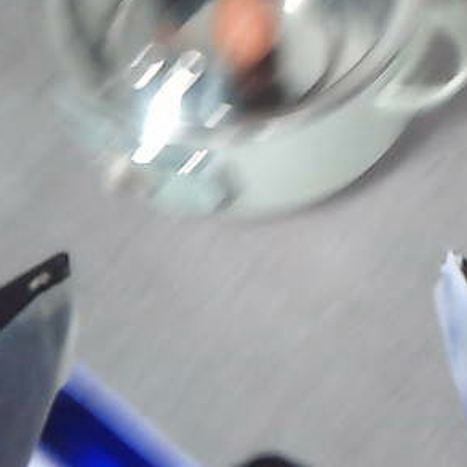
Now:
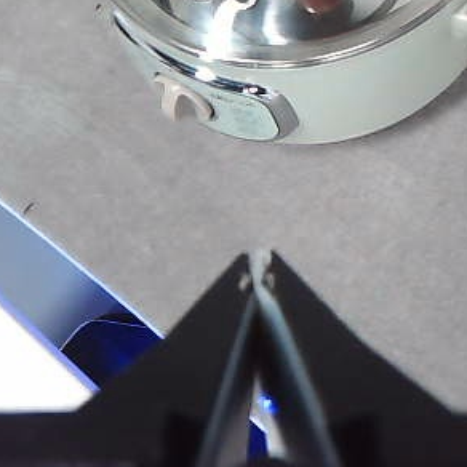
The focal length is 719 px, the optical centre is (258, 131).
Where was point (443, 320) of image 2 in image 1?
[383, 387]
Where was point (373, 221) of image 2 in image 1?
[313, 291]
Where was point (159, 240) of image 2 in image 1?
[102, 318]
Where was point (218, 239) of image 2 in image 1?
[161, 314]
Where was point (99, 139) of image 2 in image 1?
[43, 218]
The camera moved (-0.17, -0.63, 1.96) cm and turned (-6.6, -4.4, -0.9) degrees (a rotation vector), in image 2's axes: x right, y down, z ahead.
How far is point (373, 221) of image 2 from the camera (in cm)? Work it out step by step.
Same point in image 1: (313, 291)
Lens distortion: small
Without the rotation = (313, 291) rotated by (6.6, 4.4, 0.9) degrees = (366, 208)
Parallax in y = 208 - 221 = -13 px
Pixels from centre = 208 - 131 = 77 px
Depth = (focal length * move down - pixels from centre * move ahead) / parallax = (719 * (-0.63) - 77 * 1.96) / (-13) = (-452.97 - 150.92) / (-13) = -603.89 / (-13) = 46.5 cm
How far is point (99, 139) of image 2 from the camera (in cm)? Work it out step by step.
Same point in image 1: (43, 218)
Lens distortion: small
Without the rotation = (43, 218) rotated by (6.6, 4.4, 0.9) degrees = (103, 131)
Parallax in y = 131 - 139 = -8 px, too small to triangulate
Estimated depth: about 50.7 cm
